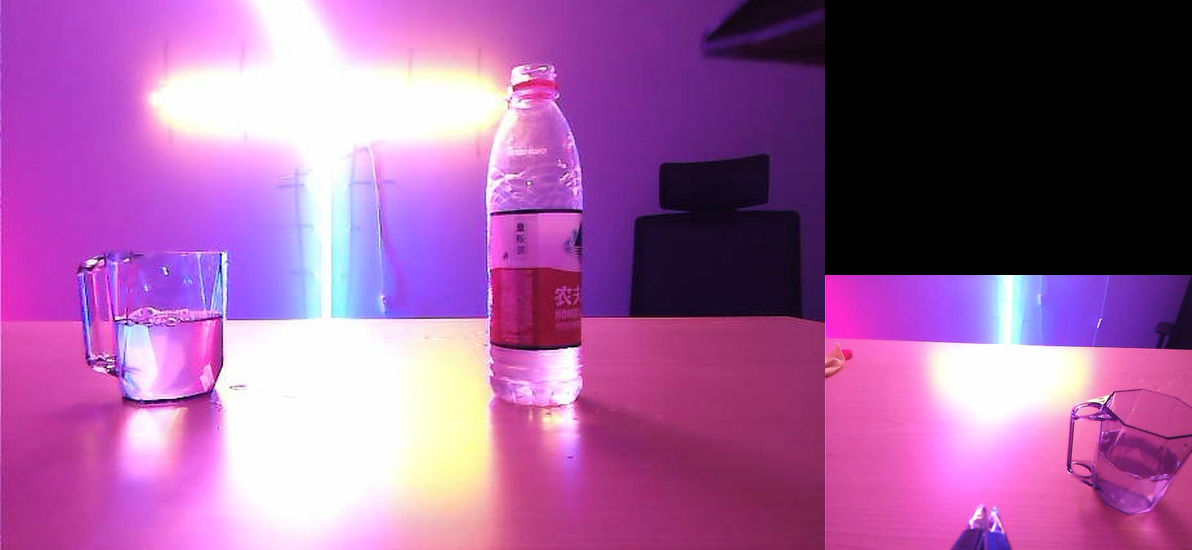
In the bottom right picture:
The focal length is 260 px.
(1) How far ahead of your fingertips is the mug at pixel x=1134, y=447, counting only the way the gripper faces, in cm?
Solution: Close to 11.0 centimetres.
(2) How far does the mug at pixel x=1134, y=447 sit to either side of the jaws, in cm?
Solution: It's 10.8 centimetres to the right.
